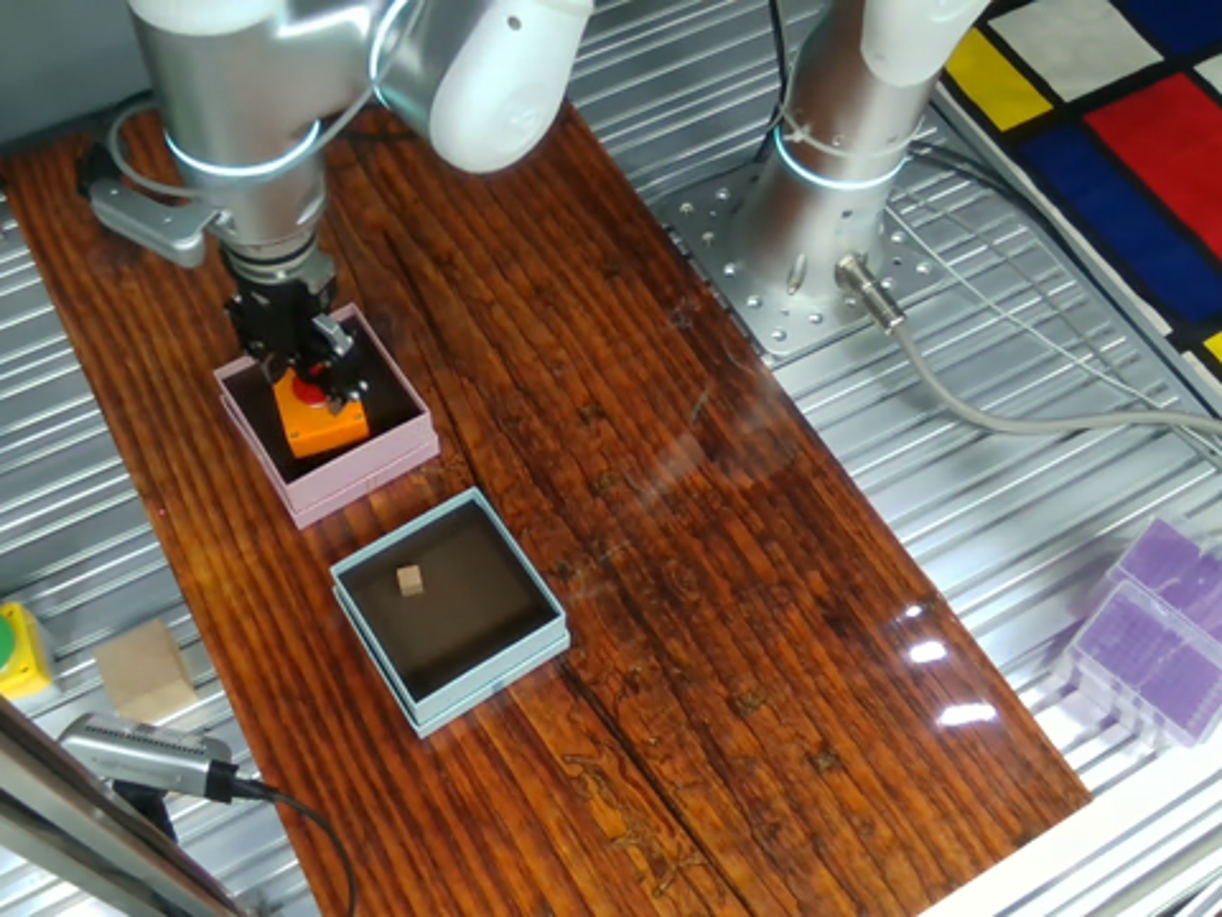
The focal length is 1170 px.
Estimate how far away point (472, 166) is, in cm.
73.0
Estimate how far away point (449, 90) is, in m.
0.691
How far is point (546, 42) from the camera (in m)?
0.691
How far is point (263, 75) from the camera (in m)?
0.703
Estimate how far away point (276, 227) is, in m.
0.809
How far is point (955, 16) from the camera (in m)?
0.919
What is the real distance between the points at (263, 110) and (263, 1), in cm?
7.4
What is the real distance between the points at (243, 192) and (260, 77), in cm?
9.6
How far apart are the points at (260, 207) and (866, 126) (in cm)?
53.5
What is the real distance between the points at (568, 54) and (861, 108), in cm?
38.5
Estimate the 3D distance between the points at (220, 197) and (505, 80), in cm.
21.8
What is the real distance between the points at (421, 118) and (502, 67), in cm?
6.2
